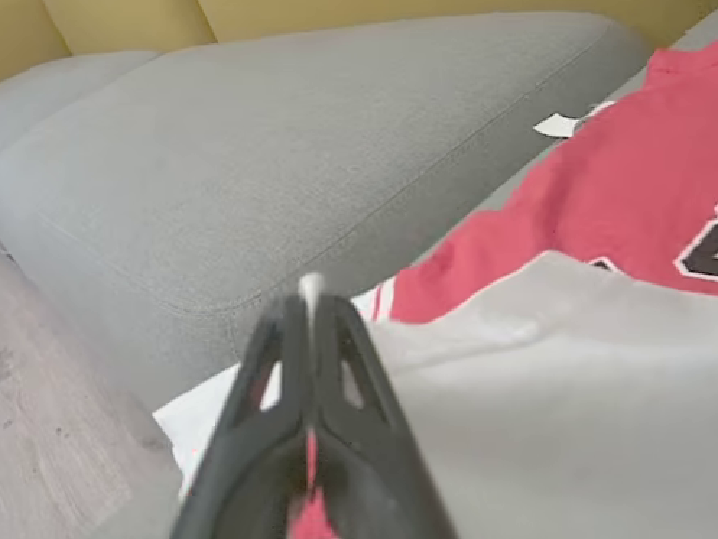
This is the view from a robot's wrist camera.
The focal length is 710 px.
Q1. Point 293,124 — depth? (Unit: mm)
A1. approximately 704 millimetres

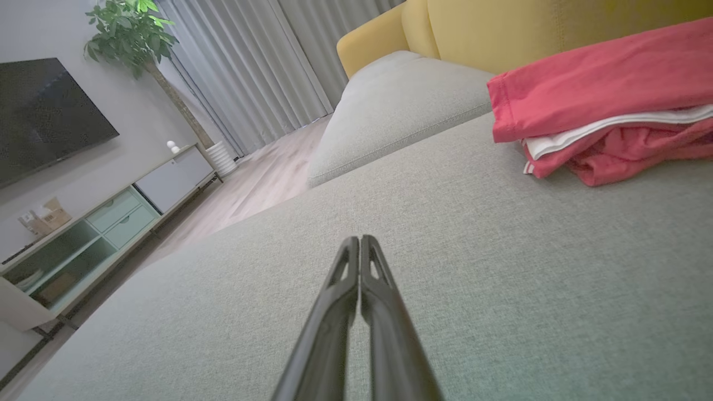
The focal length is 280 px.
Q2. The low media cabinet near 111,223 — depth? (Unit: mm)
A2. approximately 1848 millimetres

